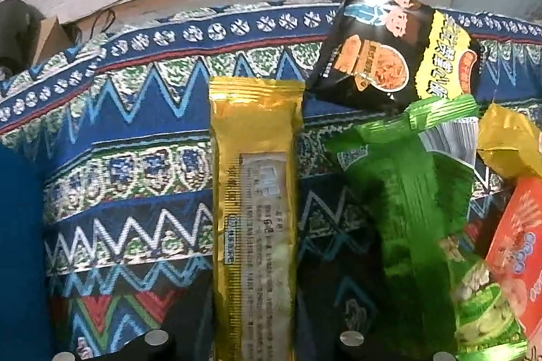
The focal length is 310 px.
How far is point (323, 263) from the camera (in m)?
0.146
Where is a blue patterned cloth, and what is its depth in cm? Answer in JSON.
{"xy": [113, 118], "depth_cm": 14.9}
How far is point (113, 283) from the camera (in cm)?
13.0
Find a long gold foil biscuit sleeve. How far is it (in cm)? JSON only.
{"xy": [254, 113], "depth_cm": 11.8}
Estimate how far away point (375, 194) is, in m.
0.116
